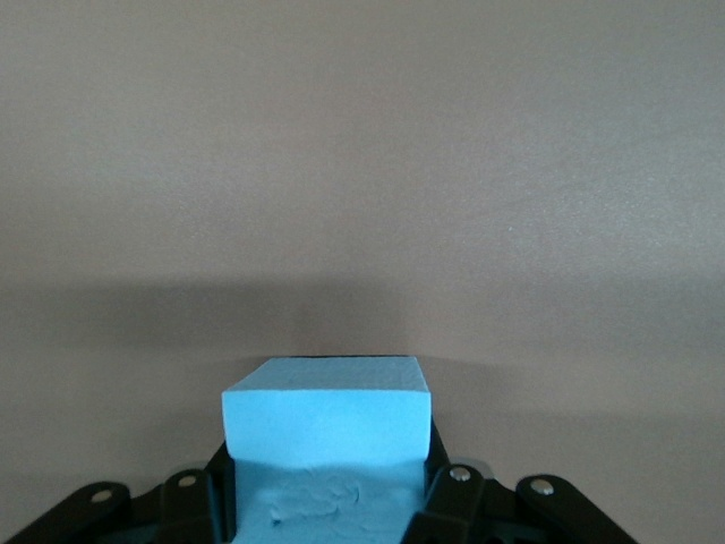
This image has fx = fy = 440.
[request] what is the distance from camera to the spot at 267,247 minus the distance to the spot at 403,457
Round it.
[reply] 3 inches more distance.
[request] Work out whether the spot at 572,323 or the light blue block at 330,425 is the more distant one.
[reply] The spot at 572,323 is the more distant one.
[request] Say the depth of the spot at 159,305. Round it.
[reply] Approximately 8 inches.
